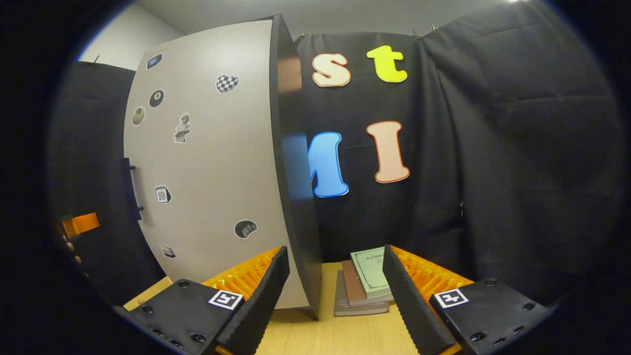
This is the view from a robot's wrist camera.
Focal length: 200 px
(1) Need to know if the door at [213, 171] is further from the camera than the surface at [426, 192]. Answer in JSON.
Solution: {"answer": false}
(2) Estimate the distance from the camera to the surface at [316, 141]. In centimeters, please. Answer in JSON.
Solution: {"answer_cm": 93.4}
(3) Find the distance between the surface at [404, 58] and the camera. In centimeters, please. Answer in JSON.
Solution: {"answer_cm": 80.3}
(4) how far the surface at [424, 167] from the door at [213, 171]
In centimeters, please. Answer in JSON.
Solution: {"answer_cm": 82.0}
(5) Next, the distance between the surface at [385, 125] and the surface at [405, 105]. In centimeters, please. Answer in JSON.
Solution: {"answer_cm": 18.1}
